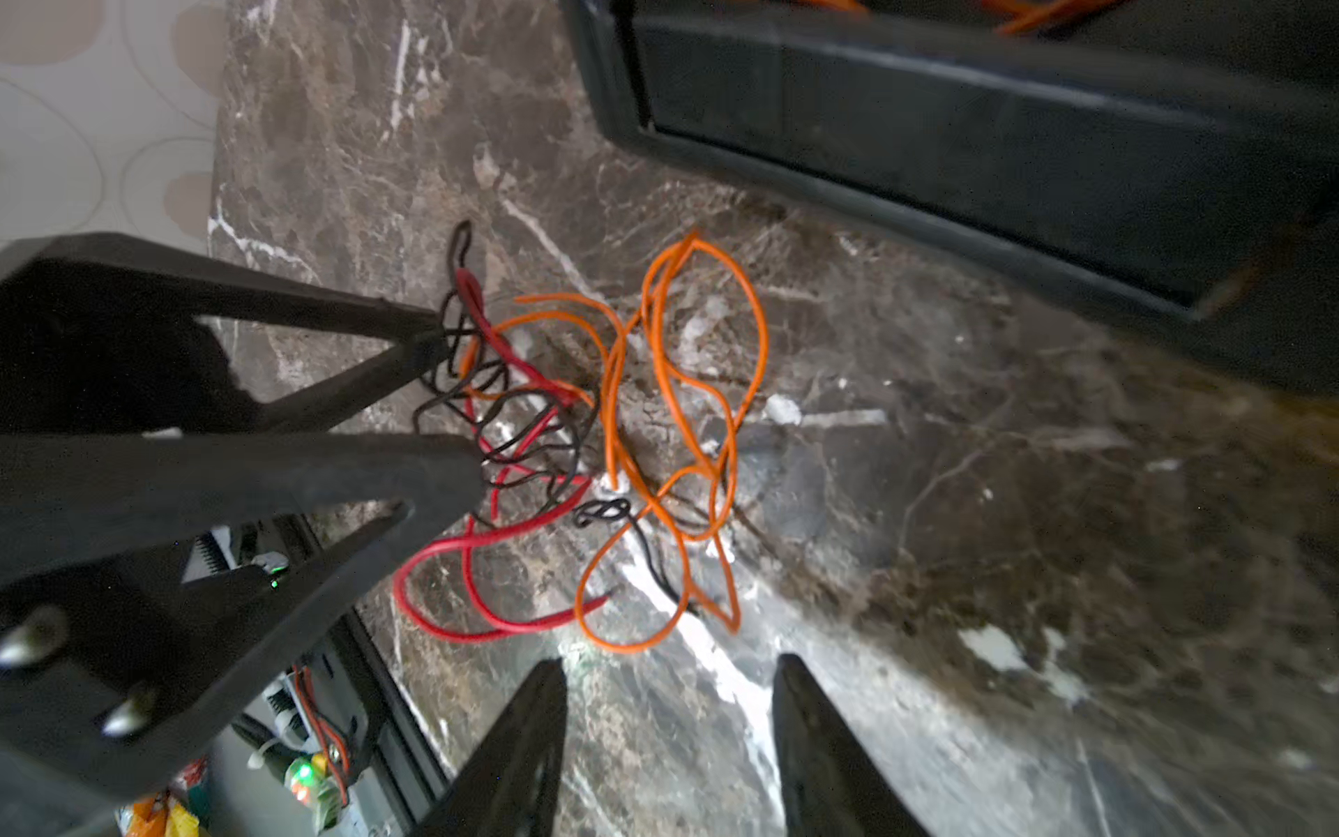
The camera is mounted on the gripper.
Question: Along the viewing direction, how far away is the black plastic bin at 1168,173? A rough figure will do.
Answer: That's 5 centimetres.

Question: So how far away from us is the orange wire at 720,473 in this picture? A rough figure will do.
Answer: Its depth is about 13 centimetres.

